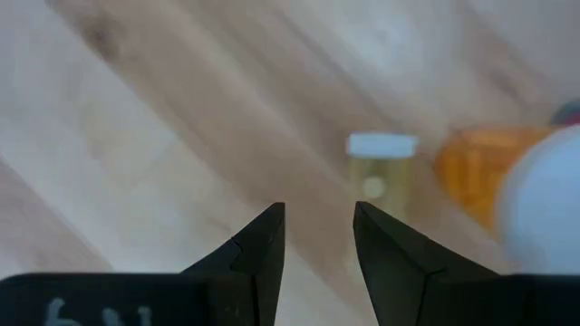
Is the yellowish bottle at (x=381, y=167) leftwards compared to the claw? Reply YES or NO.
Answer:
NO
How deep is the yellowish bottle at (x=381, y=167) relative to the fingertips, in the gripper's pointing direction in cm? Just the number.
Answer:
2.7
